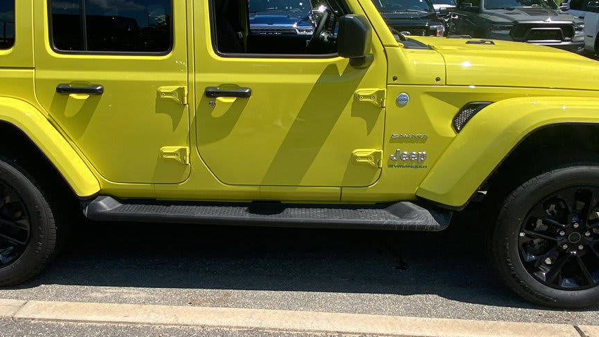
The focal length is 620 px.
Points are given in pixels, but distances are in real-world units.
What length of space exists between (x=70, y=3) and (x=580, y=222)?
2.98 meters

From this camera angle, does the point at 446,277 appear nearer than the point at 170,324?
No

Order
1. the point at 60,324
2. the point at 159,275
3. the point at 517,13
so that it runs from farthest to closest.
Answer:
1. the point at 517,13
2. the point at 159,275
3. the point at 60,324

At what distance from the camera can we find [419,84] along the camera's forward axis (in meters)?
3.26

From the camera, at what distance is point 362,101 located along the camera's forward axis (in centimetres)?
327

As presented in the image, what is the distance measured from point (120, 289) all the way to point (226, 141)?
1.06m

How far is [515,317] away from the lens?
3.33 meters

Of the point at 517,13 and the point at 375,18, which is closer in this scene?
the point at 375,18

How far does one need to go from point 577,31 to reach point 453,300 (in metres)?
12.1

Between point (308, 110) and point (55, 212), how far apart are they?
1539mm

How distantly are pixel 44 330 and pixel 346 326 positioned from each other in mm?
1507

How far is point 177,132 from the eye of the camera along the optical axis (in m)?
3.33

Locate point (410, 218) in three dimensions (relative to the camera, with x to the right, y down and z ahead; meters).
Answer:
(0.58, 0.26, 3.30)

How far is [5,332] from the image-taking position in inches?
120

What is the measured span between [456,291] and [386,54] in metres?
1.41

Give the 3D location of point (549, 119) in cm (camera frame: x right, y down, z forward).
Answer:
(126, -25, 314)

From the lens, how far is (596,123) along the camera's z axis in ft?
10.4

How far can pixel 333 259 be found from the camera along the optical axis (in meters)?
3.96

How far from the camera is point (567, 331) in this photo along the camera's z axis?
10.5ft

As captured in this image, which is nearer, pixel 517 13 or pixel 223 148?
pixel 223 148

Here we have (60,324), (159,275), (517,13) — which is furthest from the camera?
(517,13)

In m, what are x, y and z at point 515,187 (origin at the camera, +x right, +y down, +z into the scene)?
(1.13, 0.10, 3.30)

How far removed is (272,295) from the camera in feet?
11.5
